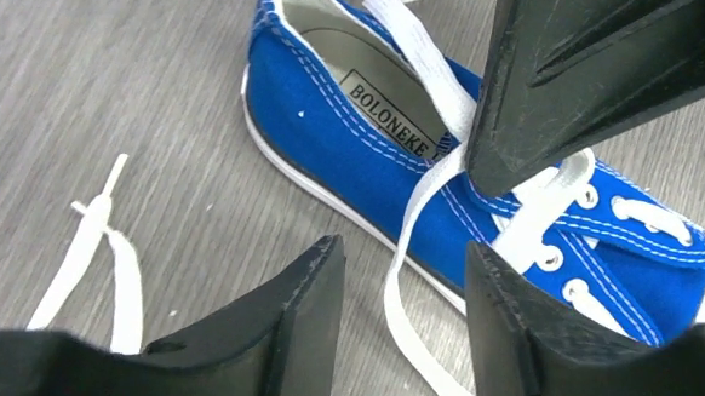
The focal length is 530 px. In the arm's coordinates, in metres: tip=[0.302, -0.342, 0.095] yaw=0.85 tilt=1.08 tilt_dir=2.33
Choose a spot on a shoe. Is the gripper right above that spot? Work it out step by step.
Shoe: at (348, 61)
Spot straight below the gripper: (373, 263)
Gap right in the picture ≈ -0.015 m
Gap up in the picture ≈ 0.070 m
Picture right, in the arm's axes = (cos(yaw), sin(yaw)) = (cos(0.85), sin(0.85)) = (0.660, 0.751)
Picture up, in the arm's axes = (-sin(yaw), cos(yaw)) = (-0.751, 0.660)
Move = gap right × picture right + gap up × picture up = -0.015 × (0.660, 0.751) + 0.070 × (-0.751, 0.660) = (-0.062, 0.035) m
Goal = tip + move = (0.302, -0.342) + (-0.062, 0.035) = (0.240, -0.307) m
Length of the move = √((-0.062)² + 0.035²) = 0.071 m
Lined up (within 0.02 m)? 0.071 ≥ 0.02, so no
